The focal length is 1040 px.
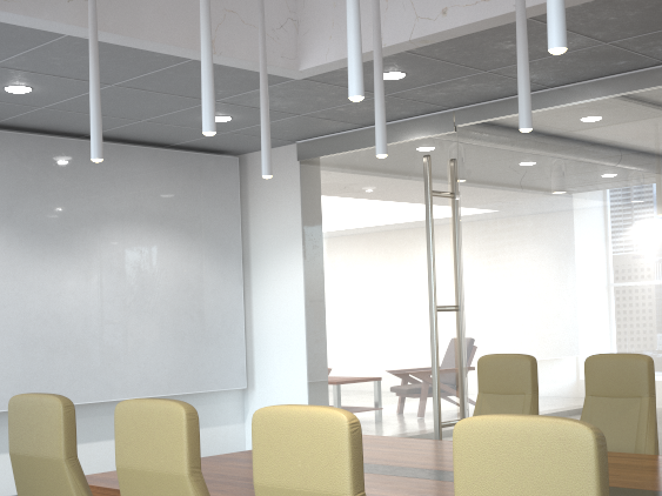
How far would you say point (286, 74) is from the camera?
7747mm

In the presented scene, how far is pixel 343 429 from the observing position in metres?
3.10

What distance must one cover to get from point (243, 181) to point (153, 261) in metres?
1.60

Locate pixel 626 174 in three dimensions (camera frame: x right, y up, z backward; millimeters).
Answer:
(2295, 569, -8213)

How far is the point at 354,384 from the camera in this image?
10.1 meters

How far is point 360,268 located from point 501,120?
2.05 m

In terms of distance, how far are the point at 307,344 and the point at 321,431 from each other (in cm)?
743

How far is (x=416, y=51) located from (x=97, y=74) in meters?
2.36

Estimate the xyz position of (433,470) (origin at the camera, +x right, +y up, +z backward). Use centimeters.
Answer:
(51, -112, -521)

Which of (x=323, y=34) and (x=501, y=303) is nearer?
(x=323, y=34)

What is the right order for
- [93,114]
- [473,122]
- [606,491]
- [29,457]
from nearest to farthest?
[606,491]
[29,457]
[93,114]
[473,122]

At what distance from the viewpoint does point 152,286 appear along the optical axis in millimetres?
10225

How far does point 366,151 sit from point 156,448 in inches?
262

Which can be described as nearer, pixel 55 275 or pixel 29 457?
pixel 29 457

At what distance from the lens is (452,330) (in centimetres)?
932

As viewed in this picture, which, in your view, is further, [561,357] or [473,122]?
[473,122]

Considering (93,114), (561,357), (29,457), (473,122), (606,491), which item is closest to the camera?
(606,491)

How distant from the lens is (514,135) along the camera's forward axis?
8.93m

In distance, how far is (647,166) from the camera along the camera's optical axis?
810 cm

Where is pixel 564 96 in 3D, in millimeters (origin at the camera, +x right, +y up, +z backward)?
(1897, 1223, -8575)

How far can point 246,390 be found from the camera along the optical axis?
11232 mm

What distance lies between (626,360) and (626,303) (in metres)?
2.03

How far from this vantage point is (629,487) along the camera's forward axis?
454cm
